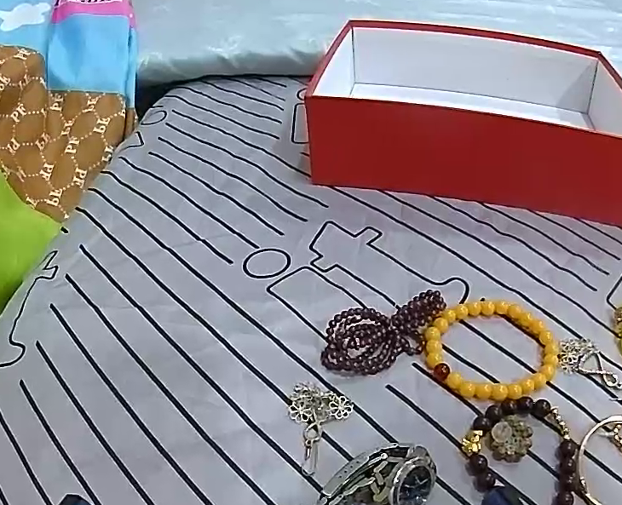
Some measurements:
range to the spot at pixel (521, 281) (centimeters): 27.5
the spot at pixel (100, 438) z-depth (centimeters): 21.1
the spot at pixel (127, 173) distance to camera (centimeters): 38.2
the spot at pixel (523, 106) camera distance (centimeters): 44.5
the spot at pixel (319, 78) distance from lens (centimeters): 34.0
the spot at pixel (143, 463) range from camera (centimeters): 20.3
the spot at pixel (143, 463) to the spot at pixel (521, 281) straight line (centimeters): 21.6
